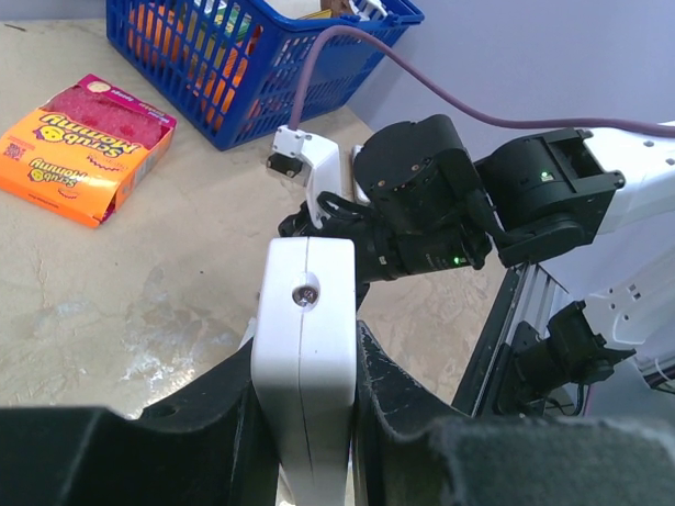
What's the distance to the surface at (x=606, y=47) from the camera position? -> 626 millimeters
The surface at (x=166, y=92) or the surface at (x=555, y=182): which one is nearer the camera? -> the surface at (x=555, y=182)
Can you tell if the surface at (x=660, y=30) is closer to the camera than the surface at (x=287, y=233)? -> no
Q: distance between the surface at (x=287, y=233) and the surface at (x=660, y=30)? -> 619 millimeters
between the surface at (x=428, y=250) and the surface at (x=439, y=182) which is further from camera -> the surface at (x=428, y=250)
How far does the surface at (x=606, y=47) sit from the surface at (x=555, y=182)? -> 504 millimeters
